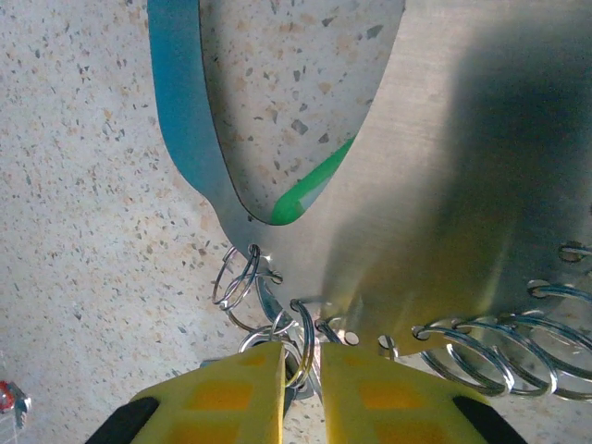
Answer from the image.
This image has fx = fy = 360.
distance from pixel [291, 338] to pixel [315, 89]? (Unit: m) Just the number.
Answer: 0.072
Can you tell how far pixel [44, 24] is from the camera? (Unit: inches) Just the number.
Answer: 5.3
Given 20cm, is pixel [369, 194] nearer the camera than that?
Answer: Yes
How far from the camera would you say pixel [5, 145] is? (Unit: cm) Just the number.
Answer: 17.7
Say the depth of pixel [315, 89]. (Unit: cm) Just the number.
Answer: 9.0
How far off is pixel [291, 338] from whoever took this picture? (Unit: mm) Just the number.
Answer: 111
